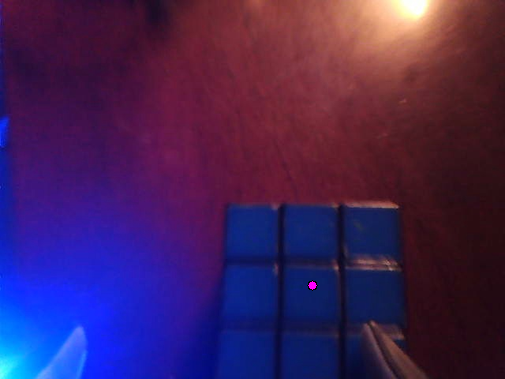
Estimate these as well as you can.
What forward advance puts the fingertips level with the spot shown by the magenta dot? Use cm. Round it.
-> 2cm
